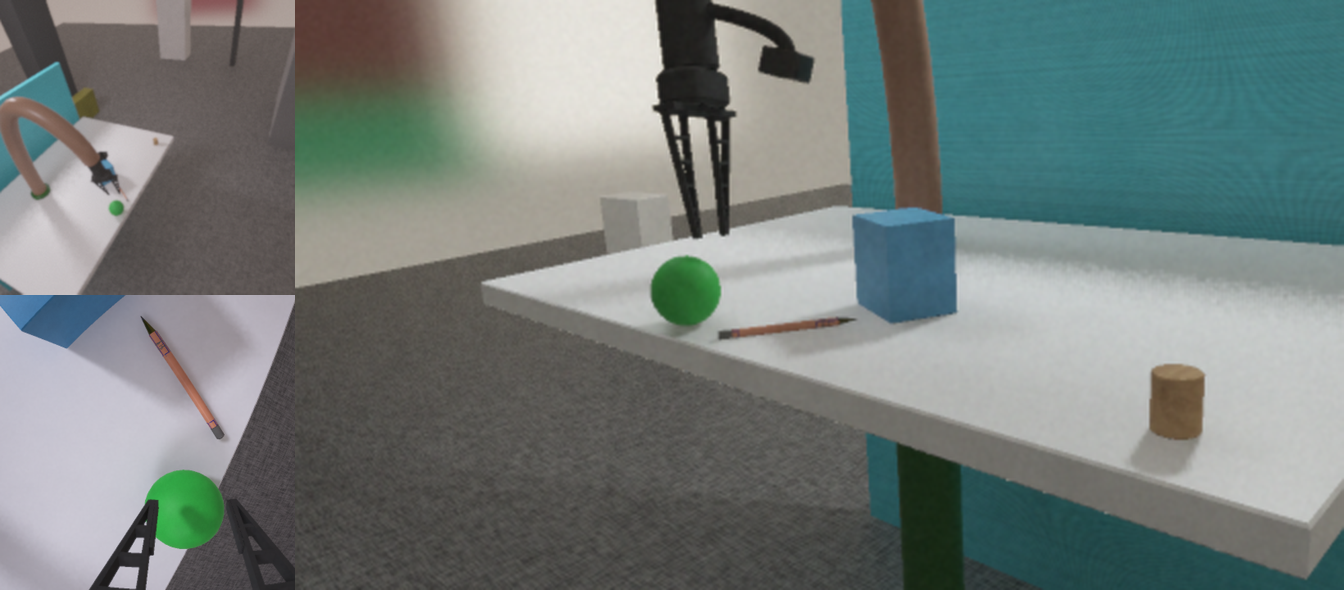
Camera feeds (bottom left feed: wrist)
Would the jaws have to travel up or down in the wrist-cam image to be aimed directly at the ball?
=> down
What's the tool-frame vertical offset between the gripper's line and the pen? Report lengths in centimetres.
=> up by 6.4
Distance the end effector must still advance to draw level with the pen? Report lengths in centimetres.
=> 8.4
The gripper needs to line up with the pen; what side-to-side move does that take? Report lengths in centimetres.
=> left by 0.4
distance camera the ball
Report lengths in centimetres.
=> 17.5
